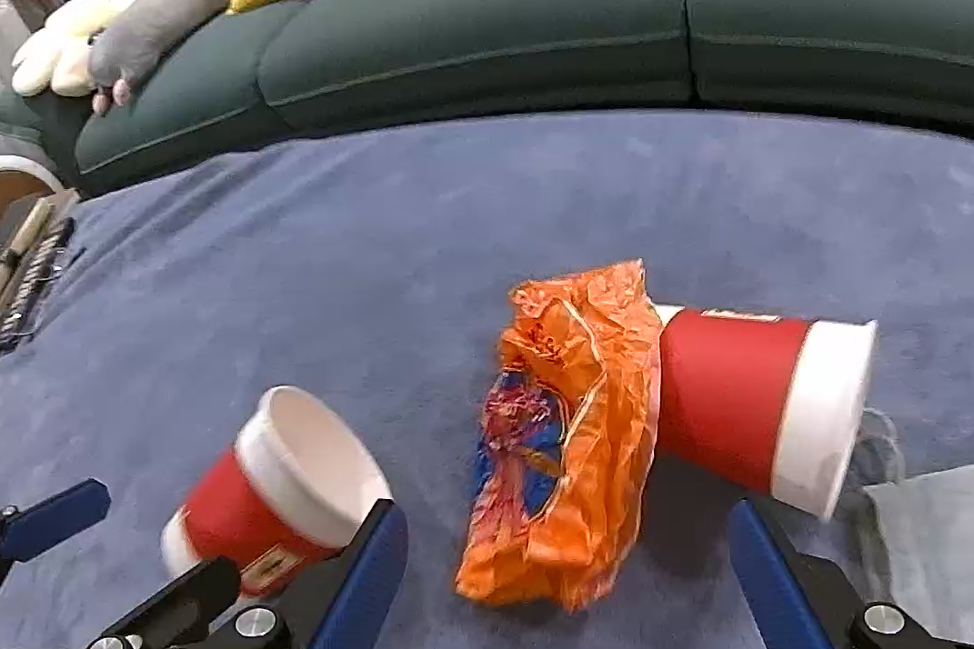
To drag a cursor across this photo from the red paper cup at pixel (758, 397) to the pale grey cloth pouch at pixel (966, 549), which way would you move the mouse, right or left?
[a] right [b] left
Answer: [a] right
Imagine looking back at the camera from the far side of the scene. Would the red paper cup be on your left or right compared to the pale grey cloth pouch?
[a] right [b] left
Answer: [a] right
